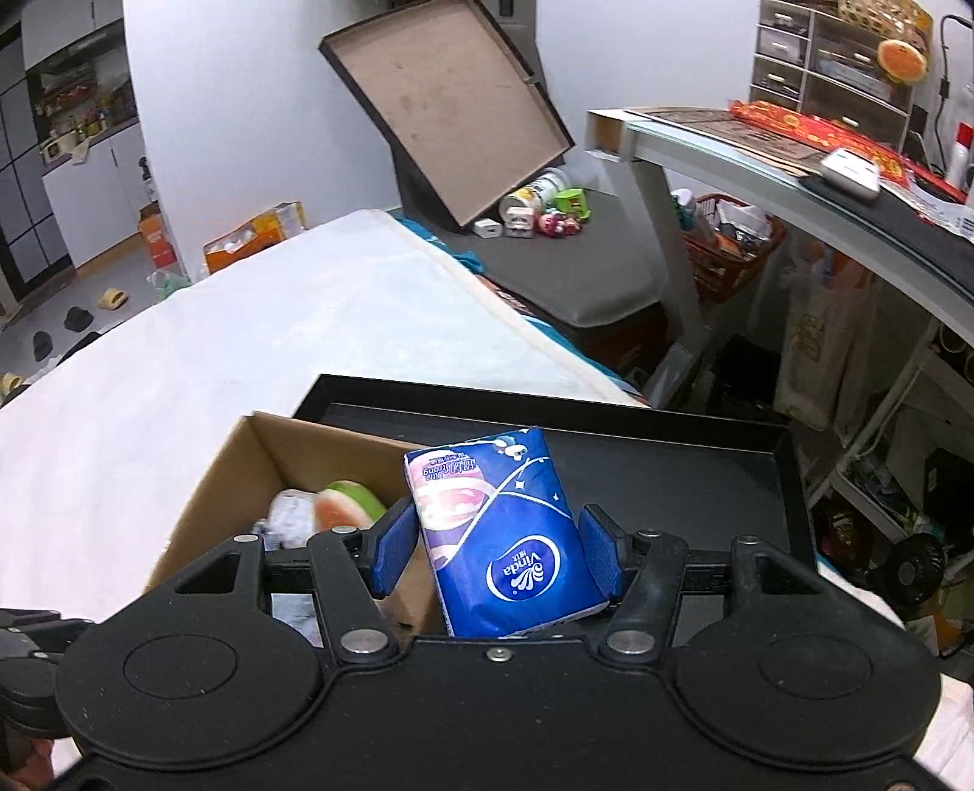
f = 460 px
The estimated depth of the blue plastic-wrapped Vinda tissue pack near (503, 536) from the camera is 0.123 metres.
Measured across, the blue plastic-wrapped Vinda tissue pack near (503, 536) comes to 0.043 metres.
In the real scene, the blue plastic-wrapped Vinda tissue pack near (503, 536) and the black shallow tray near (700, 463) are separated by 0.270 metres, point to point.
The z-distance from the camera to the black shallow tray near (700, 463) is 0.339 metres.
